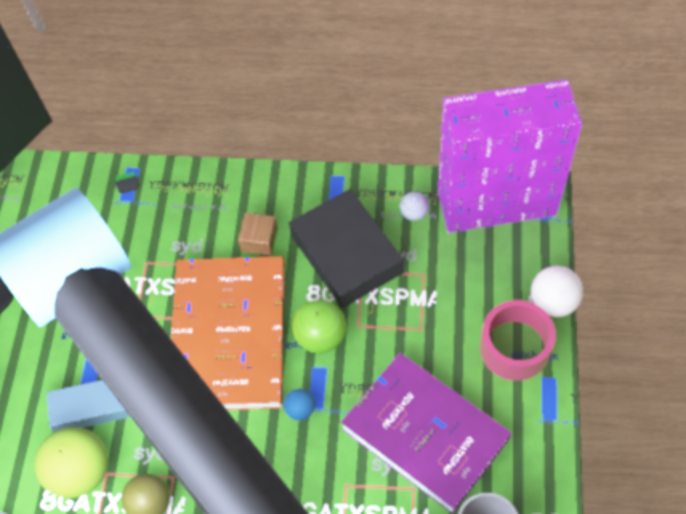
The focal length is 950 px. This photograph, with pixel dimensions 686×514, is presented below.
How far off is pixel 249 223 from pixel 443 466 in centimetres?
42.3

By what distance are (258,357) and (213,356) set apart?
5.8cm

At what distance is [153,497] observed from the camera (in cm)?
111.3

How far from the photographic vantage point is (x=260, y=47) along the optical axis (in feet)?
8.927

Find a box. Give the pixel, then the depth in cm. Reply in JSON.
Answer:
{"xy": [505, 154], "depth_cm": 117.3}

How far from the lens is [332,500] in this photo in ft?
3.775

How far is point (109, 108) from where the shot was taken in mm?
2645

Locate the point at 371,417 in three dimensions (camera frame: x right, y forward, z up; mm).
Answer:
(34, 1171, -198)

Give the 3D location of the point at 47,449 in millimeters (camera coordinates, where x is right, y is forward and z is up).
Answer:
(-344, 1127, -224)

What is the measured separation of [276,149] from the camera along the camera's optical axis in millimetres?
2549

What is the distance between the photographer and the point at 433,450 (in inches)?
45.11

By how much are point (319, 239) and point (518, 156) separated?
0.941ft

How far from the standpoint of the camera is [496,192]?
1.248 meters

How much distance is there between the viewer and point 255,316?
1253 millimetres
